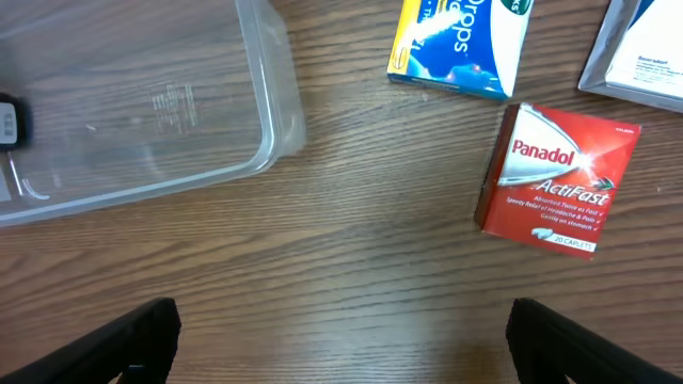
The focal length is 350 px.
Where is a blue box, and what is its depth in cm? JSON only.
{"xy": [456, 52], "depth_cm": 21.8}
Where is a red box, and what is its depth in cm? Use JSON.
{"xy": [562, 153], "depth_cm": 21.3}
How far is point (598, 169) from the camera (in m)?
0.210
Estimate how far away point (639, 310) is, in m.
0.242
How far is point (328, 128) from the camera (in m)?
0.270
